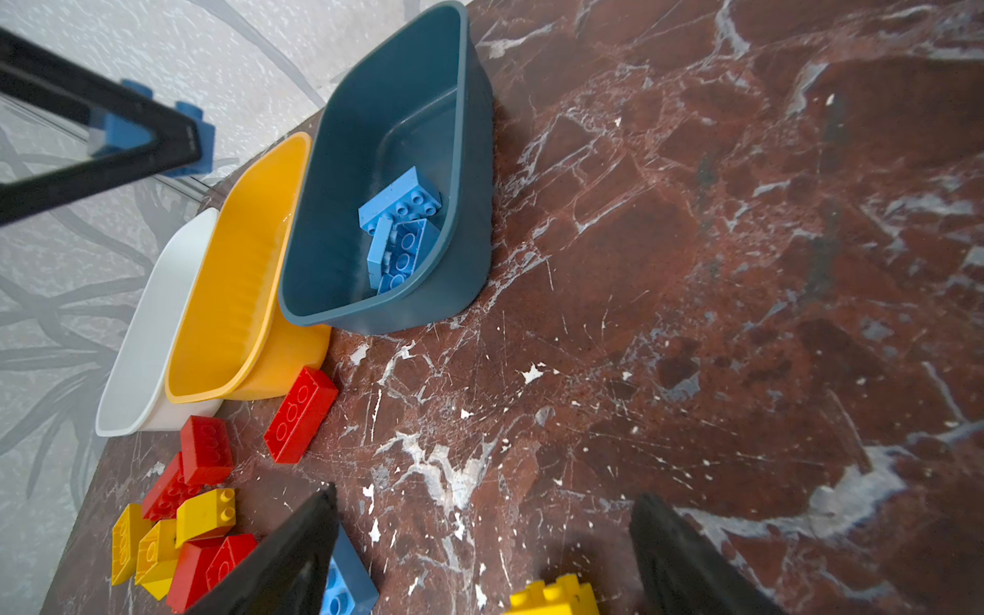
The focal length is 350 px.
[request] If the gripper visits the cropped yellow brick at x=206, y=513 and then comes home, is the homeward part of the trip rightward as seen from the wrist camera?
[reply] yes
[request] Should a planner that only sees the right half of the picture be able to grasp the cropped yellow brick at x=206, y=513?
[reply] no
